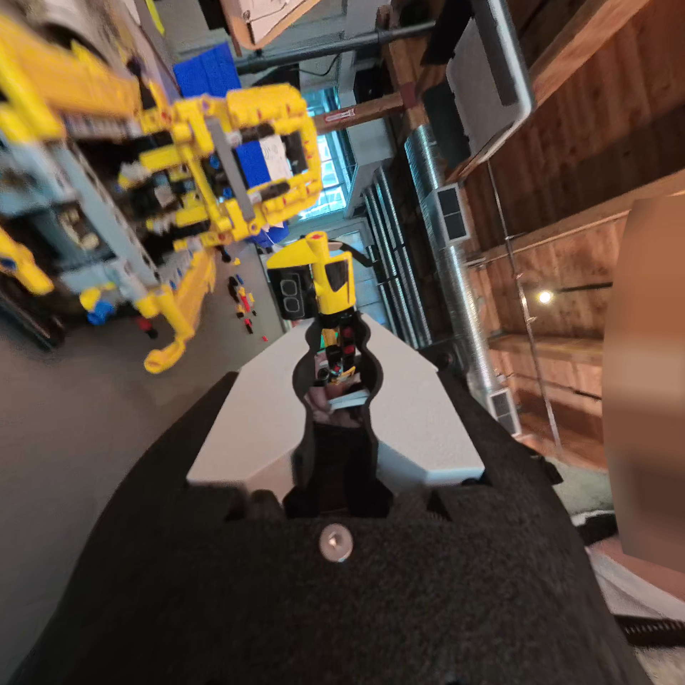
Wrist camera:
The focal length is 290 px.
Query: Estimate the camera's range to the surface at (532, 40). Report lengths in feet. Answer in a sentence.
Result: The image puts the surface at (532, 40) at a depth of 8.7 feet.
Query: How far is the surface at (440, 26) from me, looking through this camera, in feet? Answer in a sentence.
Result: The surface at (440, 26) sits 2.2 feet from the camera.
Query: In terms of distance to the camera, which is greater: the surface at (223, 631) or the surface at (346, 0)? Answer in a sentence.
Result: When the surface at (223, 631) and the surface at (346, 0) are compared by camera distance, the farther is the surface at (346, 0).
Query: Determine the additional camera distance of the surface at (582, 337) over the surface at (264, 302). Report lengths in feet. Answer in a sentence.
Result: Compared with the surface at (264, 302), the surface at (582, 337) is farther from the lens by 8.1 feet.
Query: Please give distance of the surface at (346, 0) from the surface at (582, 337). Report lengths in feet. Answer in a sentence.
Result: The actual distance between the surface at (346, 0) and the surface at (582, 337) is close to 17.2 feet.
